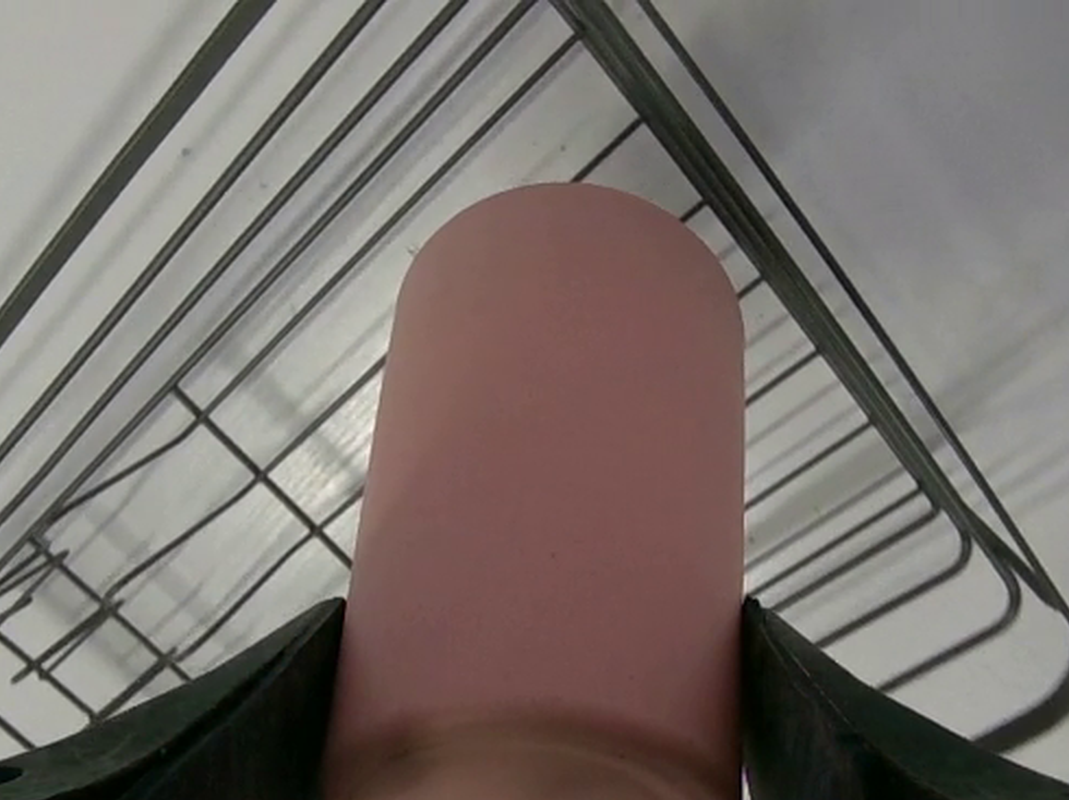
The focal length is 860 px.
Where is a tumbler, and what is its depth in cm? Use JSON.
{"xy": [553, 502], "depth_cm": 12.3}
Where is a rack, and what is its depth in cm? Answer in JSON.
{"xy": [910, 463], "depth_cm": 30.9}
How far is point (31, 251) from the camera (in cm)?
32.3
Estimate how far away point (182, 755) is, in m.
0.084
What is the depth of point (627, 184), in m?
0.282
